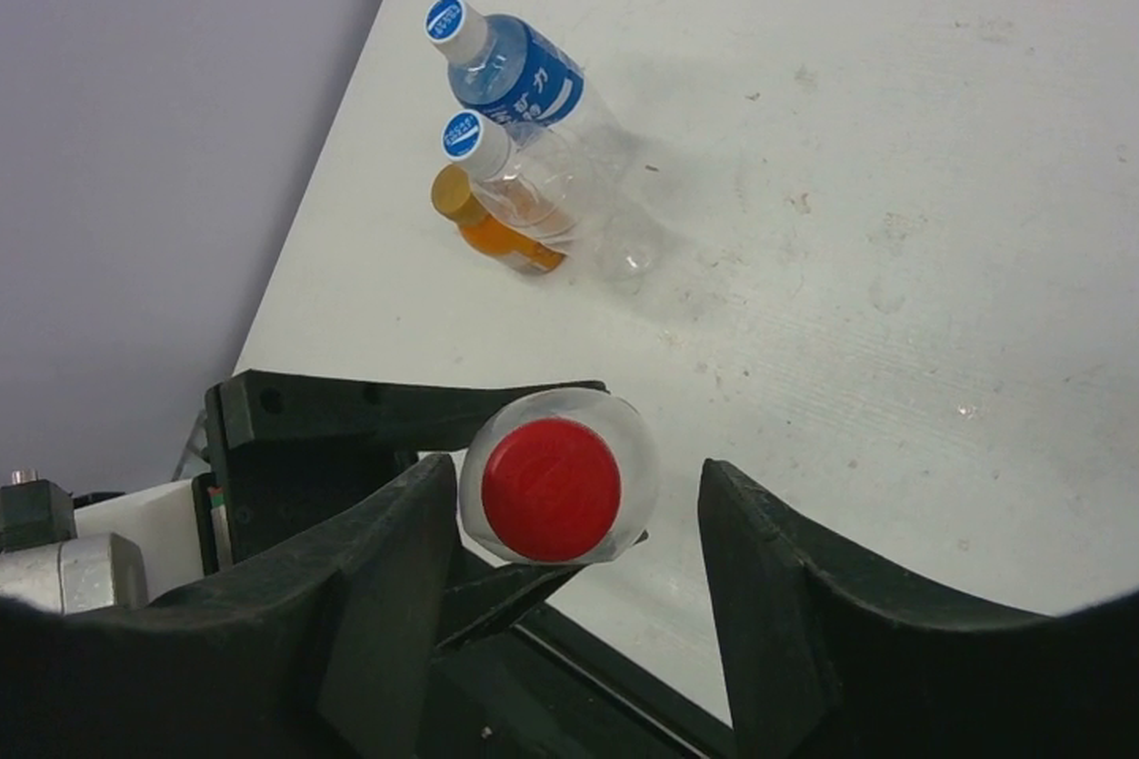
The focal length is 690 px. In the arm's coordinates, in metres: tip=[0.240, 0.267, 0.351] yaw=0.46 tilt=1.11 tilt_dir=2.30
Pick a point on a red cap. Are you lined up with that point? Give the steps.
Red cap: at (552, 475)
Going straight down, the gripper lands at: (598, 464)
Gap right in the picture ~ -0.009 m
Gap up in the picture ~ -0.003 m
Picture right, in the arm's axes = (cos(yaw), sin(yaw)) = (cos(0.46), sin(0.46)) = (0.896, 0.444)
Picture up, in the arm's axes = (-sin(yaw), cos(yaw)) = (-0.444, 0.896)
Move = gap right * picture right + gap up * picture up = -0.009 * (0.896, 0.444) + (-0.003) * (-0.444, 0.896) = (-0.007, -0.007) m
Target = tip + move = (0.240, 0.267) + (-0.007, -0.007) = (0.233, 0.260) m
Distance to move = sqrt((-0.007)**2 + (-0.007)**2) = 0.010 m
Lined up (within 0.02 m)? 0.010 < 0.02, so yes
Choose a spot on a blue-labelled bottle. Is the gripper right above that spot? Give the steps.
Blue-labelled bottle: at (516, 79)
Going straight down, the gripper lands at: (598, 464)
Gap right in the picture ~ -0.145 m
Gap up in the picture ~ 0.245 m
Picture right, in the arm's axes = (cos(yaw), sin(yaw)) = (cos(0.46), sin(0.46)) = (0.896, 0.444)
Picture up, in the arm's axes = (-sin(yaw), cos(yaw)) = (-0.444, 0.896)
Move = gap right * picture right + gap up * picture up = -0.145 * (0.896, 0.444) + 0.245 * (-0.444, 0.896) = (-0.239, 0.155) m
Target = tip + move = (0.240, 0.267) + (-0.239, 0.155) = (0.001, 0.422) m
Distance to move = sqrt((-0.239)**2 + 0.155**2) = 0.285 m
Lined up (within 0.02 m)? 0.285 >= 0.02, so no
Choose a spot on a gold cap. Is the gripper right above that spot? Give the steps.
Gold cap: at (446, 188)
Going straight down, the gripper lands at: (598, 464)
Gap right in the picture ~ -0.232 m
Gap up in the picture ~ 0.210 m
Picture right, in the arm's axes = (cos(yaw), sin(yaw)) = (cos(0.46), sin(0.46)) = (0.896, 0.444)
Picture up, in the arm's axes = (-sin(yaw), cos(yaw)) = (-0.444, 0.896)
Move = gap right * picture right + gap up * picture up = -0.232 * (0.896, 0.444) + 0.210 * (-0.444, 0.896) = (-0.301, 0.085) m
Target = tip + move = (0.240, 0.267) + (-0.301, 0.085) = (-0.061, 0.352) m
Distance to move = sqrt((-0.301)**2 + 0.085**2) = 0.313 m
Lined up (within 0.02 m)? 0.313 >= 0.02, so no
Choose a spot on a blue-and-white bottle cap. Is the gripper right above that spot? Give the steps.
Blue-and-white bottle cap: at (478, 146)
Going straight down, the gripper lands at: (598, 464)
Gap right in the picture ~ -0.136 m
Gap up in the picture ~ 0.176 m
Picture right, in the arm's axes = (cos(yaw), sin(yaw)) = (cos(0.46), sin(0.46)) = (0.896, 0.444)
Picture up, in the arm's axes = (-sin(yaw), cos(yaw)) = (-0.444, 0.896)
Move = gap right * picture right + gap up * picture up = -0.136 * (0.896, 0.444) + 0.176 * (-0.444, 0.896) = (-0.200, 0.097) m
Target = tip + move = (0.240, 0.267) + (-0.200, 0.097) = (0.040, 0.364) m
Distance to move = sqrt((-0.200)**2 + 0.097**2) = 0.222 m
Lined up (within 0.02 m)? 0.222 >= 0.02, so no
